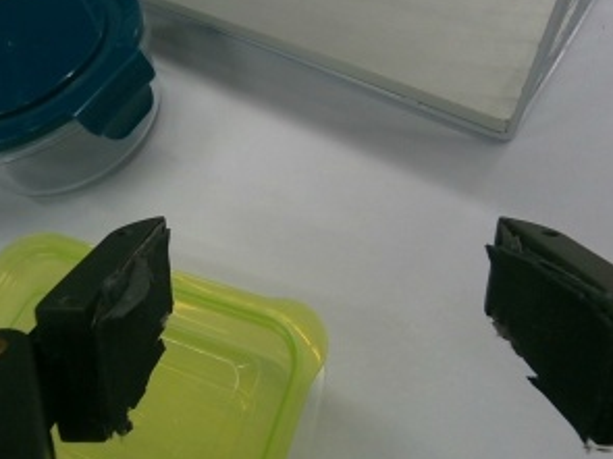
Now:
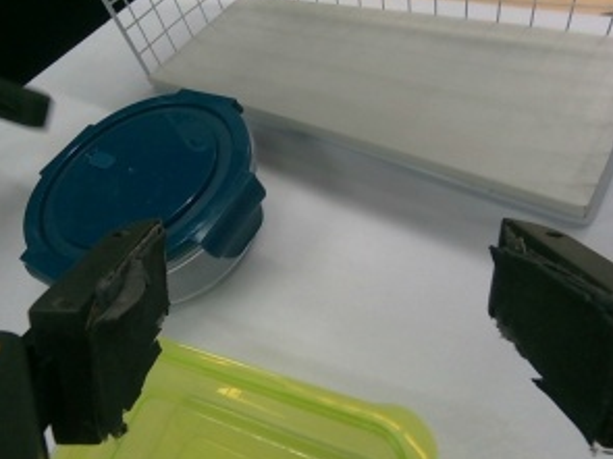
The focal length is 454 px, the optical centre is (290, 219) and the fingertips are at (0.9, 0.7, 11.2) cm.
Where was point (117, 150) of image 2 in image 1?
out of view
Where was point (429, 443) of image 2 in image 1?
[321, 337]
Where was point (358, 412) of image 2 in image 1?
[253, 307]
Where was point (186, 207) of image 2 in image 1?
[66, 82]
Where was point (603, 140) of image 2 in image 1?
[531, 56]
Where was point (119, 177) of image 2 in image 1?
out of view
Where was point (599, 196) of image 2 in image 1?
[520, 111]
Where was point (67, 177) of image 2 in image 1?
out of view
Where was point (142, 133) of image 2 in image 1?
[26, 7]
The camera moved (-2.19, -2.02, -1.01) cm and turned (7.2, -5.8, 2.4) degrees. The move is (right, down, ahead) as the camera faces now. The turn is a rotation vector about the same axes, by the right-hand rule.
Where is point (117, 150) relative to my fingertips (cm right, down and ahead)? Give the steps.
In image 1: out of view, so can't triangulate
Depth ≈ 28.7 cm
Right of the camera = (x - centre x) · depth / focal length = (117 - 290) · 28.7 / 454 = -10.9 cm
Down from the camera = (y - centre y) · depth / focal length = (150 - 219) · 28.7 / 454 = -4.4 cm
Offset = (right, down, depth) - fingertips = (-10.9, -4.4, 28.7) - (0.9, 0.7, 11.2) = (-11.8, -5.1, 17.5) cm
Between the fingers? no
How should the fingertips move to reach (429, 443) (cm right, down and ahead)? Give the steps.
In image 1: (321, 337)
Lens distortion: small
Corrected for the turn = (321, 337) rotated by (-7.2, 5.8, -2.4) degrees = (376, 400)
Parallax in x = 376 - 429 = -53 px
Pixels from centre = 376 - 290 = 86 px
Depth = (focal length · move right - pixels from centre · move ahead) / parallax = (454 · (-2.19) - 86 · (-1.01)) / (-53) = (-994.26 - (-86.86)) / (-53) = -907.4 / (-53) = 17.1 cm
Right of the camera = (x - centre x) · depth / focal length = (429 - 290) · 17.1 / 454 = 5.2 cm
Down from the camera = (y - centre y) · depth / focal length = (443 - 219) · 17.1 / 454 = 8.4 cm
Offset = (right, down, depth) - fingertips = (5.2, 8.4, 17.1) - (0.9, 0.7, 11.2) = (4.3, 7.7, 5.9) cm
Between the fingers? no
